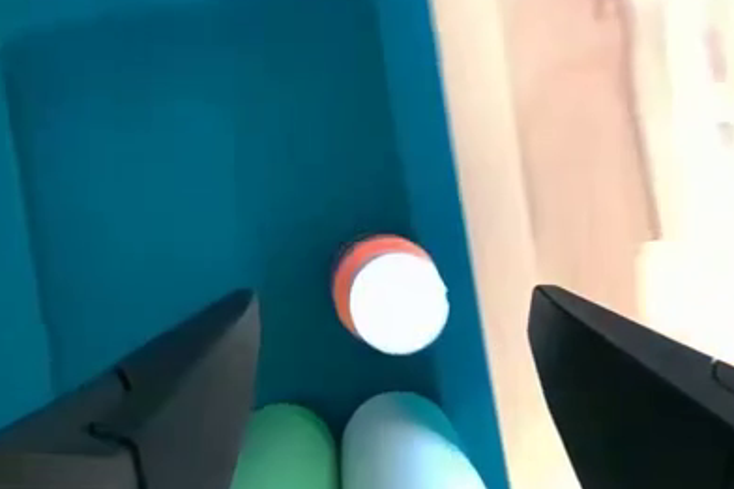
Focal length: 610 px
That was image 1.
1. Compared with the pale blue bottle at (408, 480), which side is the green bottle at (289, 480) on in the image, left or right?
left
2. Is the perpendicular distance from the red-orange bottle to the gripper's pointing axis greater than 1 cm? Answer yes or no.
yes
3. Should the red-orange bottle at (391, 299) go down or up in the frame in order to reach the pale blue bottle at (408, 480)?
down
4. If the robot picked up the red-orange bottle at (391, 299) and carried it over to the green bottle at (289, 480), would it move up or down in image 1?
down
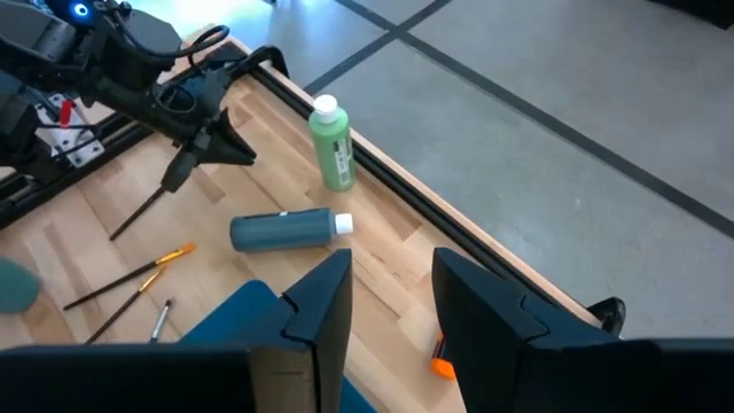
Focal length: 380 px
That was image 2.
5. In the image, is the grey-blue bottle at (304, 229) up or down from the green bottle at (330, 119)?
down
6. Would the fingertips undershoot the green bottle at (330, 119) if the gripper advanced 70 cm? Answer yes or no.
no
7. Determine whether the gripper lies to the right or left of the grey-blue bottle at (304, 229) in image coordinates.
right
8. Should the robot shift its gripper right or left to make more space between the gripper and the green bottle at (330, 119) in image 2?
right
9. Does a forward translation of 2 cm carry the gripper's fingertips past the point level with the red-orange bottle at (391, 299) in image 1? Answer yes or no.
no
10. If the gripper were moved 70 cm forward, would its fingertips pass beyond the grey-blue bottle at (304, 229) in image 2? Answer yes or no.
yes
